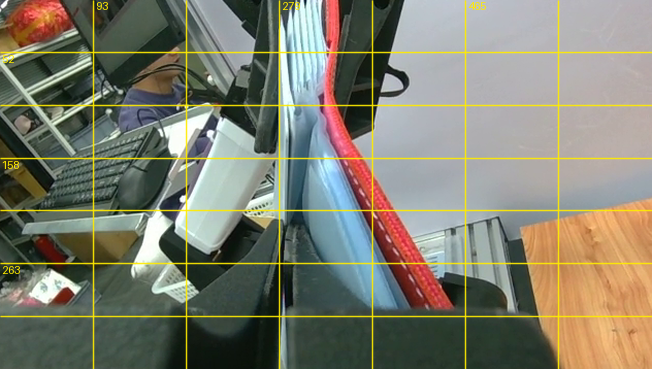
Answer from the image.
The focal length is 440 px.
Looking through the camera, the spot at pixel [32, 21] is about 370 centimetres away.
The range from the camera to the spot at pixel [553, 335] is 53 centimetres.
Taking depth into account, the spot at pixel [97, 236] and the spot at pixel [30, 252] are 109 centimetres apart.
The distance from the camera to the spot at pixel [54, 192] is 75 centimetres.
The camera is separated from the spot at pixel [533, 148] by 67 centimetres.
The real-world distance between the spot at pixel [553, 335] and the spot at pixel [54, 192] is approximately 79 centimetres.
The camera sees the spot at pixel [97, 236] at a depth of 377 centimetres.
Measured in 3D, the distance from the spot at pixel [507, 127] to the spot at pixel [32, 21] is 436 centimetres.
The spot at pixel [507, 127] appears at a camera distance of 66 centimetres.
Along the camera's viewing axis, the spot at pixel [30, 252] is 427 centimetres out.
